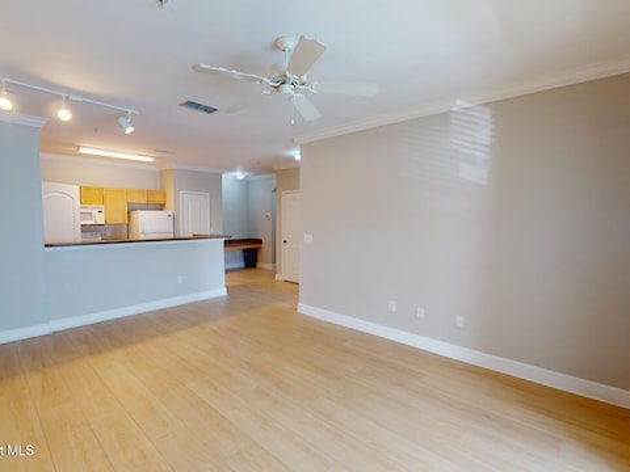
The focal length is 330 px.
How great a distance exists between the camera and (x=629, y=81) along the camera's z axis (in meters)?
2.50

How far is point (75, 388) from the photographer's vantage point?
2637mm

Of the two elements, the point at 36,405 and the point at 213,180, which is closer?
the point at 36,405

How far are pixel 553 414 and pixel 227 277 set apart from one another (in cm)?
645

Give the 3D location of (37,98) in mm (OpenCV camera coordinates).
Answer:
(-2667, -1316, 3042)

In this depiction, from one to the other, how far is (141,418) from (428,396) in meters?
2.20

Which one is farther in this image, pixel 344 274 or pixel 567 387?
pixel 344 274

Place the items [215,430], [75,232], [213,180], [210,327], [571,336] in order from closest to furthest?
[215,430] → [571,336] → [210,327] → [75,232] → [213,180]

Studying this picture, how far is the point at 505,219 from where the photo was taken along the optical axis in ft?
10.1

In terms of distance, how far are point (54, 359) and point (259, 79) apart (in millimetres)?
3336

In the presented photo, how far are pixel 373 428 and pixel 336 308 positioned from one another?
87.2 inches

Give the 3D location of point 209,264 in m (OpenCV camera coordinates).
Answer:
(-1.88, 0.50, 5.74)

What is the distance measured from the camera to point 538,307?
2.92 m

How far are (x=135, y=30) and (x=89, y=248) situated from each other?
10.9 feet

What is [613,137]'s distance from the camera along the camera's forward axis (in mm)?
2558

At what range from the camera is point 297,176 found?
6.94 meters

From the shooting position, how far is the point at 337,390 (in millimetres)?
2765

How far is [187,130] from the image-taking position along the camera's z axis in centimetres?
422

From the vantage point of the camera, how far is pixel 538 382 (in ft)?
9.58

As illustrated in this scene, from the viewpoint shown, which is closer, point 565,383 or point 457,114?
point 565,383

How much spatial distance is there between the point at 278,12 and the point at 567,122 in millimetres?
2455

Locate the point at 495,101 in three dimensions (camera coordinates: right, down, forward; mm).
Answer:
(1653, -1237, 3077)

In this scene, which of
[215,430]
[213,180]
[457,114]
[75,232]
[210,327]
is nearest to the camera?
[215,430]
